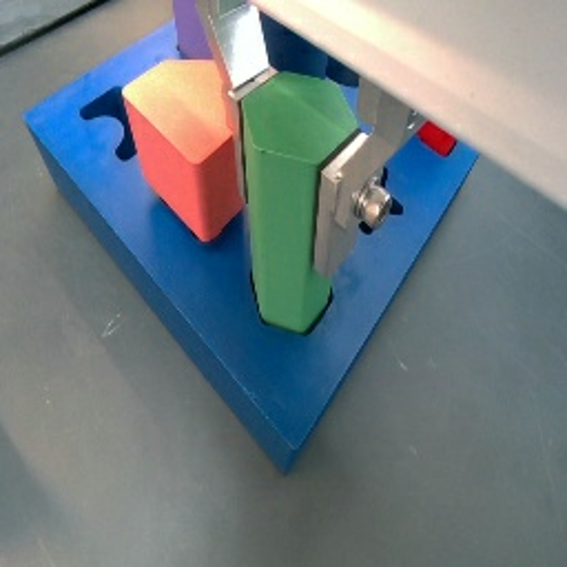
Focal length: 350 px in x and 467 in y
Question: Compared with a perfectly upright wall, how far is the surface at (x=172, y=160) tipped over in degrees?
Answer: 1

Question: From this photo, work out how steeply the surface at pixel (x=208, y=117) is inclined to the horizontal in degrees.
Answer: 0

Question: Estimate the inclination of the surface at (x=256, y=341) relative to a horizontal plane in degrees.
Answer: 0

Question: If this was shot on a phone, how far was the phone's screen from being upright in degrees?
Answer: 58

